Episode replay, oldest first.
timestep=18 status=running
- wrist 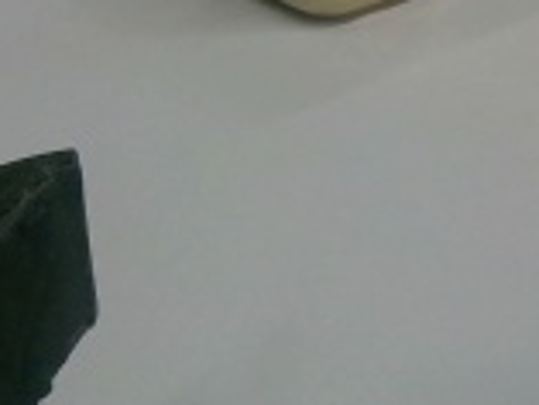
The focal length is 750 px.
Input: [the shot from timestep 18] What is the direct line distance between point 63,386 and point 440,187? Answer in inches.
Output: Somewhere around 4.8in.
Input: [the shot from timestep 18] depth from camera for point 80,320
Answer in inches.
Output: Point 80,320 sits about 3.6in away.
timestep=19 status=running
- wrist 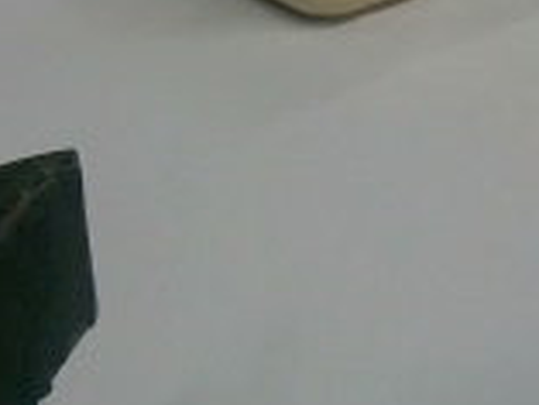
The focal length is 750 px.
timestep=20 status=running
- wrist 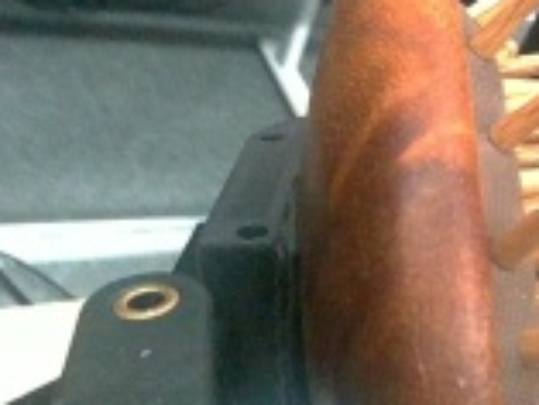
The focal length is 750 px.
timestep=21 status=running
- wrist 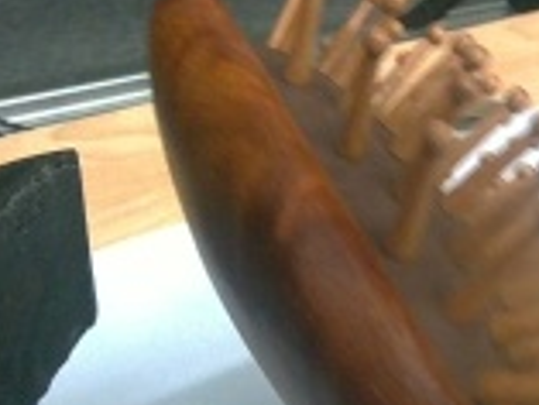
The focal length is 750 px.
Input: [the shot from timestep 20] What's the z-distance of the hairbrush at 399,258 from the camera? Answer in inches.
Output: The camera is 2.6in from the hairbrush at 399,258.
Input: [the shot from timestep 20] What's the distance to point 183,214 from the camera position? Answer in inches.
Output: 56.7in or so.
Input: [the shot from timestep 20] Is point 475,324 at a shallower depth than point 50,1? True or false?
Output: True
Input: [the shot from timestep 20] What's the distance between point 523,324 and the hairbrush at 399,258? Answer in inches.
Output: approx 0.8in
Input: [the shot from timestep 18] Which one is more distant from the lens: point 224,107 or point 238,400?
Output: That's point 224,107.
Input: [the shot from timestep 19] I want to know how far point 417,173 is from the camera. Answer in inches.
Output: 9.5in, roughly.
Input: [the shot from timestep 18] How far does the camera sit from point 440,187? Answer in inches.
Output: 9.2in, roughly.
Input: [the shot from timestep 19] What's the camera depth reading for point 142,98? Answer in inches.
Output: Approximately 11.4in.
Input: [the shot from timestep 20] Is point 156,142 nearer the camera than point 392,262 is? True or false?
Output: False
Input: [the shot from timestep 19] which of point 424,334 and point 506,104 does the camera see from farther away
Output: Farther: point 506,104
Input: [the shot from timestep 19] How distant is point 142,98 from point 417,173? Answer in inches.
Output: About 4.3in apart.
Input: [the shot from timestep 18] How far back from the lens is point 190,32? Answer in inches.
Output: The depth is 12.9in.
